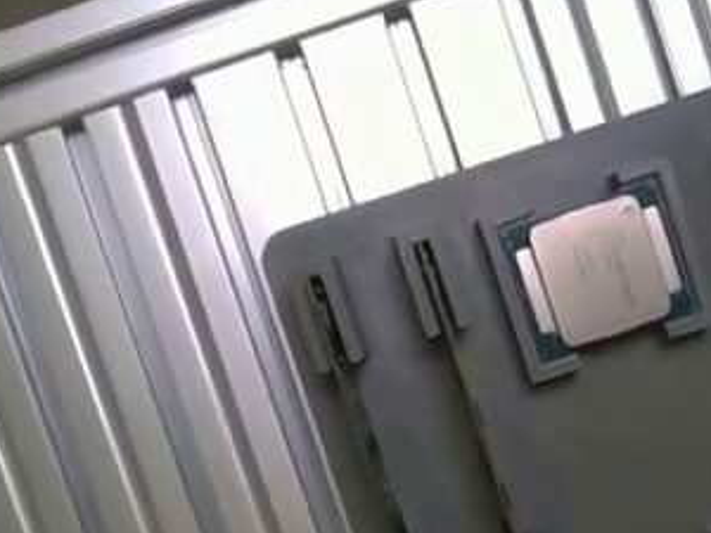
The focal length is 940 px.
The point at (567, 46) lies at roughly 32.7 cm from the camera.
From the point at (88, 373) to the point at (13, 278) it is 4.3 cm.
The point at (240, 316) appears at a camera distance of 32.6 cm.
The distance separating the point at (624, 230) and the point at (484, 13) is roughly 9.1 cm.
